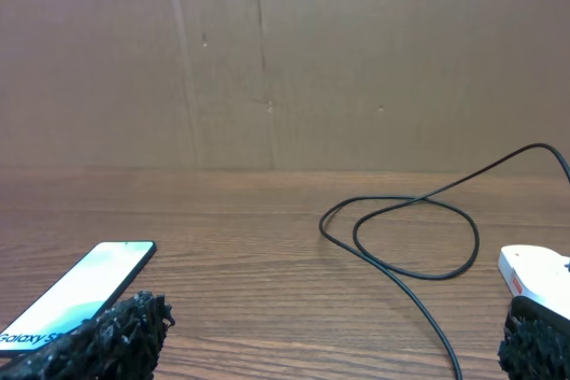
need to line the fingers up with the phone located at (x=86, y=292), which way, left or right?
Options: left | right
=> left
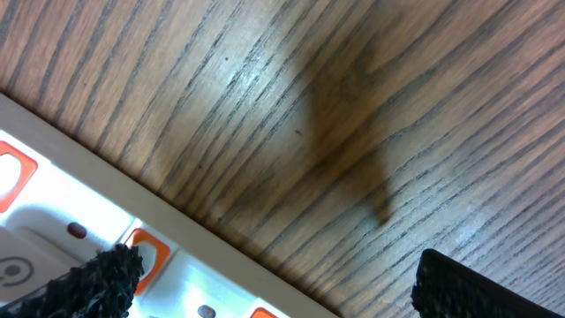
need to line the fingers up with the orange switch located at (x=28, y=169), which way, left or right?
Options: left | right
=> left
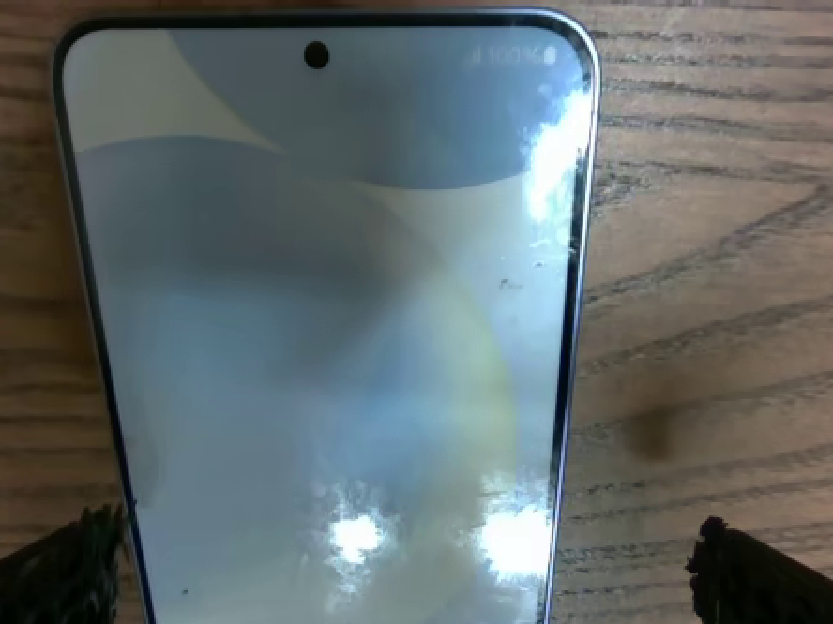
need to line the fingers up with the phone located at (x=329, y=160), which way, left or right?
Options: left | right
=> left
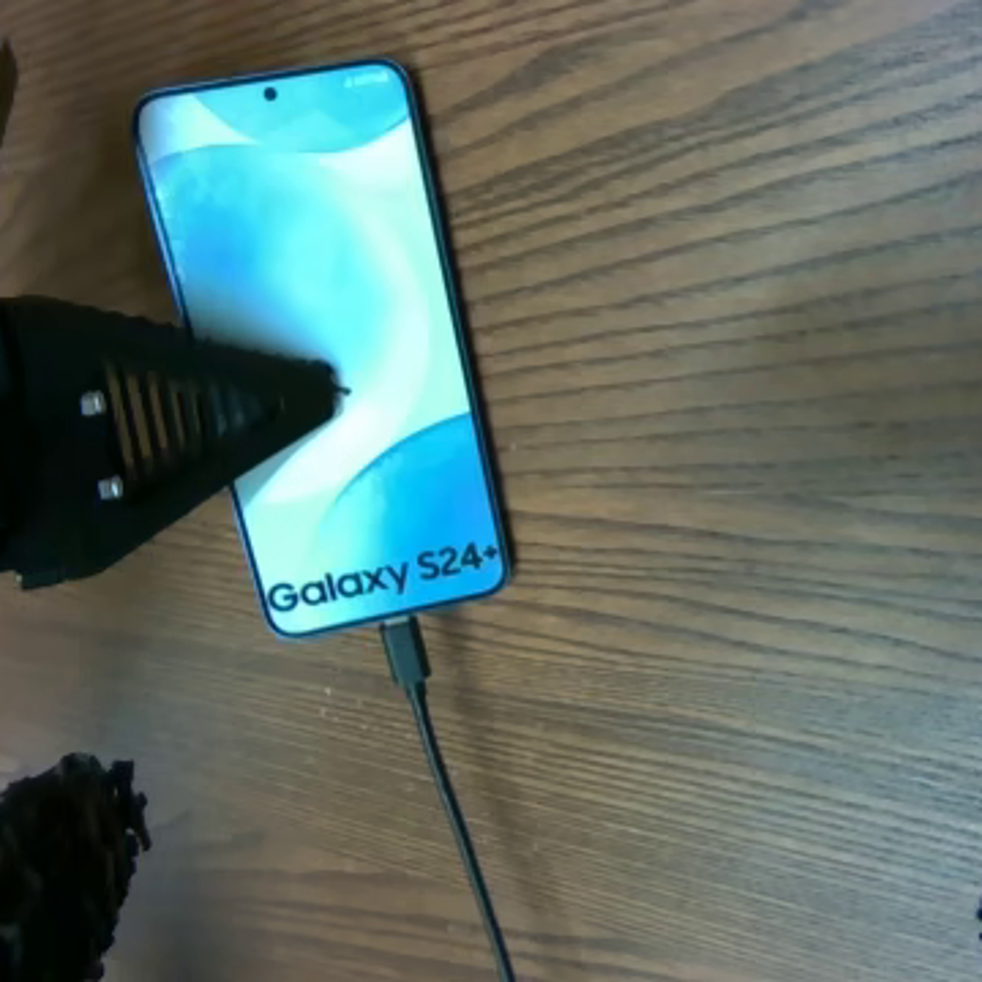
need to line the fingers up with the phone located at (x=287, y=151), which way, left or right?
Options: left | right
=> left
